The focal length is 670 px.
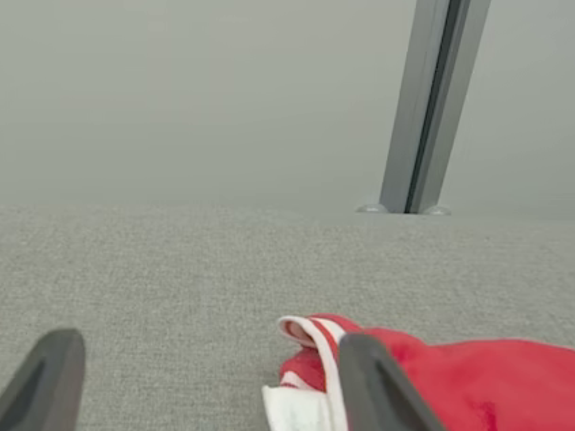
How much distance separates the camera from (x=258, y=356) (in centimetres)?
27.3

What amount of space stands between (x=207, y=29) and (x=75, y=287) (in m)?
0.394

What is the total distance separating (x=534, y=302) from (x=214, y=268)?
0.521 feet

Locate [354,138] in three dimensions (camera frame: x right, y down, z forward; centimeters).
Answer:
(6.6, -7.8, 70.5)

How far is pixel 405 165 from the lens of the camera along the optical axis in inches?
28.58

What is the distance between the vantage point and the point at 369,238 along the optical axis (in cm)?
38.9

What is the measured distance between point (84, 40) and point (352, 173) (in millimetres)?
299

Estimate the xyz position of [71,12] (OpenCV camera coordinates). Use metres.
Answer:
(-0.203, -0.189, 0.633)

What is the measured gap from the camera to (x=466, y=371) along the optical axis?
21.6 cm

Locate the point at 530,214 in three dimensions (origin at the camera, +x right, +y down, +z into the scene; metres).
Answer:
(0.266, 0.000, 0.758)

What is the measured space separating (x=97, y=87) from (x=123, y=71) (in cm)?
3.2

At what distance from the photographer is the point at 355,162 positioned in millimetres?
717

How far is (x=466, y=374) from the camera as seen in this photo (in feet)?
0.705

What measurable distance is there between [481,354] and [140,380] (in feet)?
0.418

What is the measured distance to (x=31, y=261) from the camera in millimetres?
340

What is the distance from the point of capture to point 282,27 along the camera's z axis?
0.653 metres

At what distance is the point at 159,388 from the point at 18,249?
15.4cm

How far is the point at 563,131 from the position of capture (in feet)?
2.357
